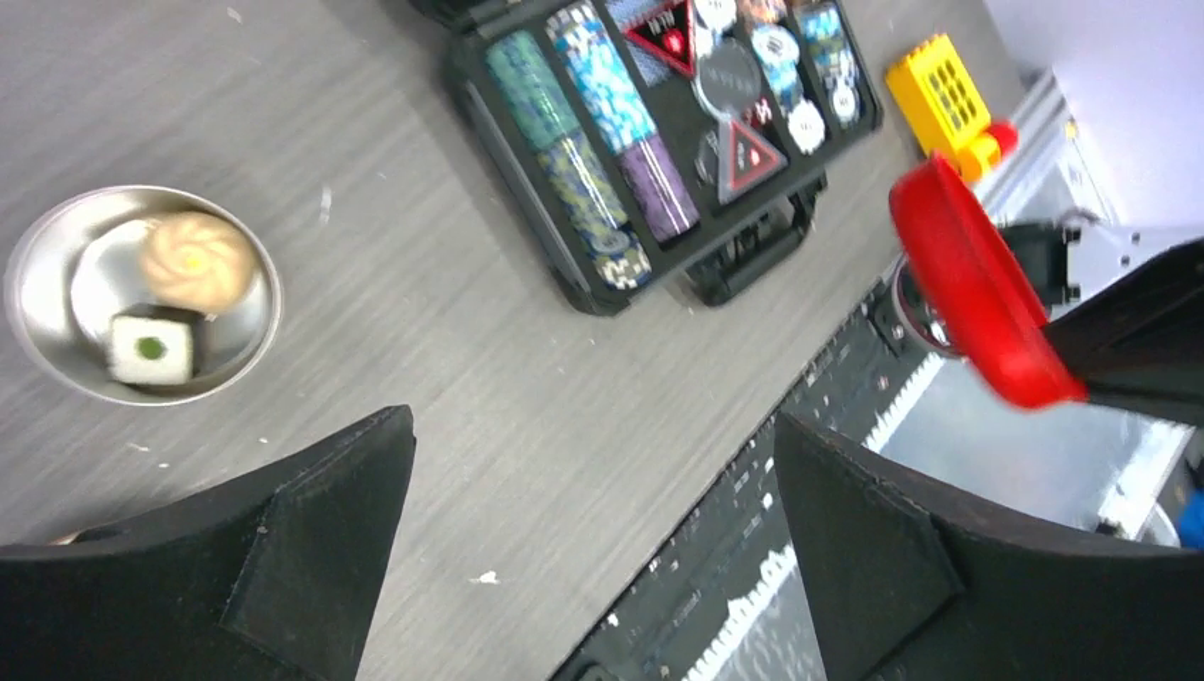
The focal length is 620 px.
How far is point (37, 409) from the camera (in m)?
0.35
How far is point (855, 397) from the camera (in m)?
0.61
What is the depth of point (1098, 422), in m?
0.80
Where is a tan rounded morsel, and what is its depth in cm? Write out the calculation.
Position in the image: (198, 254)
Edge pixels: (185, 309), (209, 215)
Size in the image = sqrt((209 - 185)^2 + (309 - 215)^2) = 97 px
Physical size ≈ 5.5 cm
Distance = focal length * physical size / size in the image = 620 * 5.5 / 97 = 35.2 cm
